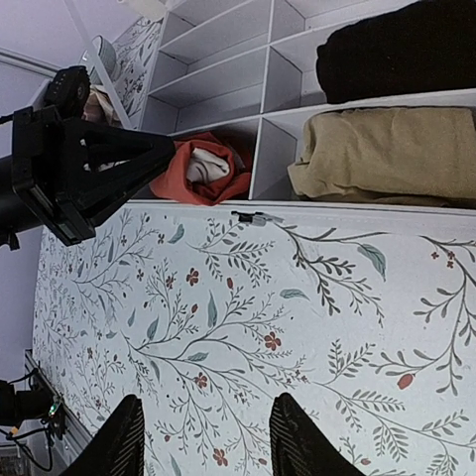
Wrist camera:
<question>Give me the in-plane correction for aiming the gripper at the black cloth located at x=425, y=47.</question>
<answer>right: 10.6cm, up: 11.8cm</answer>
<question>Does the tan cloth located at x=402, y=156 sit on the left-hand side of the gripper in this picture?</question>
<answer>no</answer>
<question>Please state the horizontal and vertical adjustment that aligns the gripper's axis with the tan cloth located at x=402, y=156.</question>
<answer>right: 9.3cm, up: 6.3cm</answer>
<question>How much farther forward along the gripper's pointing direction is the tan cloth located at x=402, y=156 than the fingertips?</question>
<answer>7.7cm</answer>
